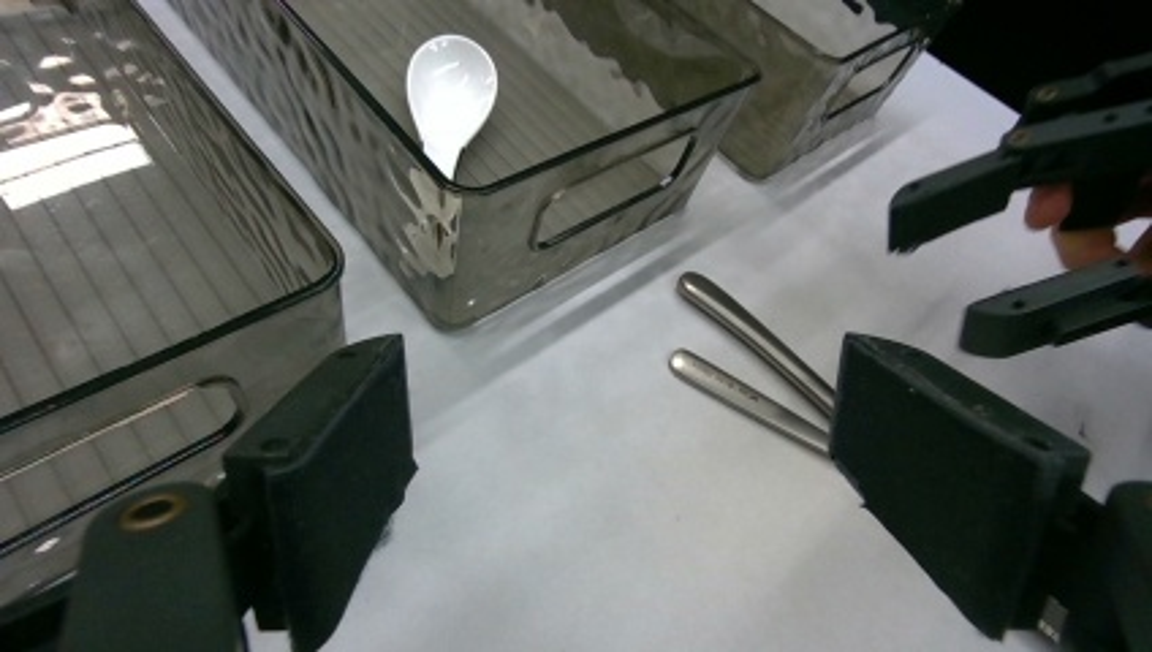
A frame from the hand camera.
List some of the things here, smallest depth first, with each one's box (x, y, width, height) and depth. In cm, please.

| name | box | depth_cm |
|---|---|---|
| clear gray plastic bin | [0, 0, 345, 611] | 20.7 |
| metal spoon handle | [668, 350, 161, 106] | 24.4 |
| metal spoon handle | [677, 272, 157, 146] | 26.1 |
| clear gray plastic bin | [671, 0, 288, 179] | 26.7 |
| white spoon | [408, 35, 89, 144] | 28.2 |
| clear gray plastic bin | [171, 0, 584, 329] | 31.3 |

